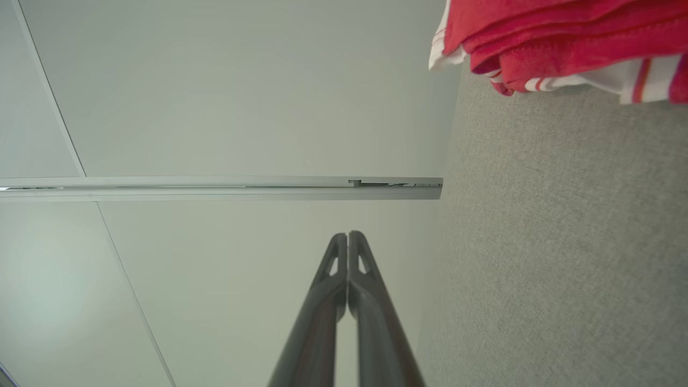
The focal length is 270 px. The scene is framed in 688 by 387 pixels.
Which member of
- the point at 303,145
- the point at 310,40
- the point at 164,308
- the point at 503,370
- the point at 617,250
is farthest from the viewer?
the point at 164,308

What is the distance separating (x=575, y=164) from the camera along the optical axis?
0.160 m

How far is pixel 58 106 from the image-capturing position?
0.647 m

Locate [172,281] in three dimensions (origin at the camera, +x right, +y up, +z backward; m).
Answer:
(-0.556, -0.213, -0.862)

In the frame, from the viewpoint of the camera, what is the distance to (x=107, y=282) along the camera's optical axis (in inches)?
33.72

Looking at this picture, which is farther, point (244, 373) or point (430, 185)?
point (244, 373)

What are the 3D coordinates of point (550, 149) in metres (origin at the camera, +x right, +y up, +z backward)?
(0.145, 0.047, -0.181)

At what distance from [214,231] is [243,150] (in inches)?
10.56

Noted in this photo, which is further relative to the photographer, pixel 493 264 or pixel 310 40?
pixel 310 40

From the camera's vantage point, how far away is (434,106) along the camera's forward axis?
2.122 feet

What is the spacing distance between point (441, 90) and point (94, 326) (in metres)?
1.359

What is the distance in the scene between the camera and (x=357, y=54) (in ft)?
1.985

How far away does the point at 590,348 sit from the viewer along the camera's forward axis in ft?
0.479

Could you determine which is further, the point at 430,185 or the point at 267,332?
the point at 267,332

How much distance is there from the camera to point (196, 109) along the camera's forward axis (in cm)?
65.8

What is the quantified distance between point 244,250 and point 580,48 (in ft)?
2.734

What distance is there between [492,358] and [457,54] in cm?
25.7

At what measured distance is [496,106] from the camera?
0.261 m

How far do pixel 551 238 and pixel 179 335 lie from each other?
114.7 centimetres

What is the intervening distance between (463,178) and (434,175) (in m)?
0.395

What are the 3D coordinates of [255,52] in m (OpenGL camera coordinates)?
(-0.203, 0.378, -0.607)

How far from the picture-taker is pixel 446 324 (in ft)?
1.234

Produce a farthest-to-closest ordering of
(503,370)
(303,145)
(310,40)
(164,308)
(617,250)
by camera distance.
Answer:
1. (164,308)
2. (303,145)
3. (310,40)
4. (503,370)
5. (617,250)
